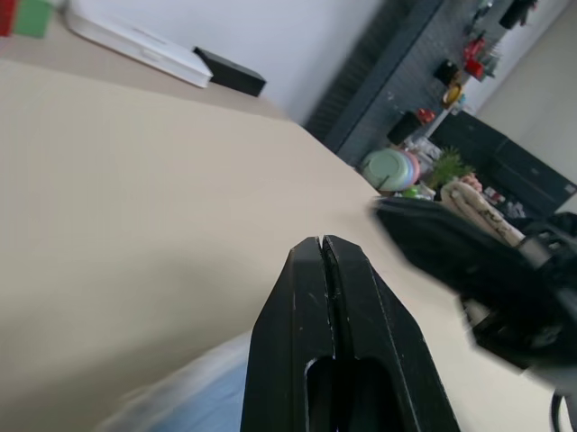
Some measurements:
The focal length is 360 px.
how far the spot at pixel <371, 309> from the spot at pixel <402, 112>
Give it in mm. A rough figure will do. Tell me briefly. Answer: ~1325 mm
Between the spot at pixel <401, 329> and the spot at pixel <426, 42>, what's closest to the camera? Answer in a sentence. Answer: The nearer one is the spot at pixel <401, 329>.
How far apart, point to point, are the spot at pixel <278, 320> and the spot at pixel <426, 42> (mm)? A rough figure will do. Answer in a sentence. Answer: They're about 1171 mm apart.
